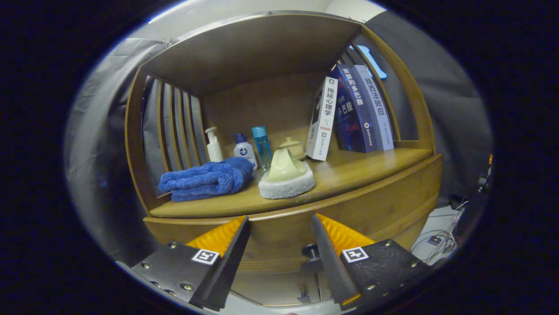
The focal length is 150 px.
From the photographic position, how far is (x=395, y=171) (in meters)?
0.152

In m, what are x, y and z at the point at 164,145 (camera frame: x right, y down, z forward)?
(-0.273, -0.035, 0.267)

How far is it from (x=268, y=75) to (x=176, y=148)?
0.412m

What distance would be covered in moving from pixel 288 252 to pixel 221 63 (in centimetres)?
49.7

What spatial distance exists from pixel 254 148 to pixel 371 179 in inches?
15.77

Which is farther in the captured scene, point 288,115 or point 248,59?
point 288,115

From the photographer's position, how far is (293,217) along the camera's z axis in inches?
5.43

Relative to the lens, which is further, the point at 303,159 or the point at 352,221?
the point at 303,159

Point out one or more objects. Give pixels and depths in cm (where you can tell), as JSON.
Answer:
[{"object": "folded blue towel", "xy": [207, 179], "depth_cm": 20.9}, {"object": "cream-handled scrubbing brush", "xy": [287, 176], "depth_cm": 16.3}, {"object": "white pump bottle", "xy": [214, 145], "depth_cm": 43.0}, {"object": "countertop", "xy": [351, 167], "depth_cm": 21.7}, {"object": "slim blue bottle", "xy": [262, 146], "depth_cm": 41.9}, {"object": "small lidded pot", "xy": [292, 146]}]

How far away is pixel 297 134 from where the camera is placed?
49.8 cm

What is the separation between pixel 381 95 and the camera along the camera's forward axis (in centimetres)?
25.5

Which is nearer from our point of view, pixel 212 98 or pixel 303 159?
pixel 303 159

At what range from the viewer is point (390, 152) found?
0.239 meters

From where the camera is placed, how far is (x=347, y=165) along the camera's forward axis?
23.9 centimetres

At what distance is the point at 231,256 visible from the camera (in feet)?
0.237

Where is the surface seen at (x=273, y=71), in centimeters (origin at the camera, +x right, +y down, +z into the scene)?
(-2.2, -34.5, 42.7)

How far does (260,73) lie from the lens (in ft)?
1.409

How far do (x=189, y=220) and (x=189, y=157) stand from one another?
27.6 cm
